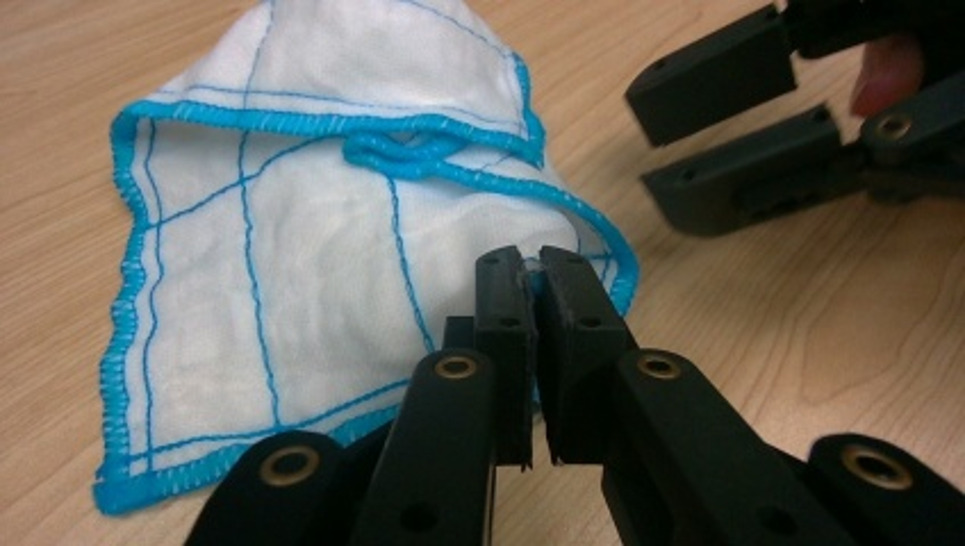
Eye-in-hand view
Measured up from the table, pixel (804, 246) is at 0.0 cm.
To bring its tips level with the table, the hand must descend 3.1 cm.
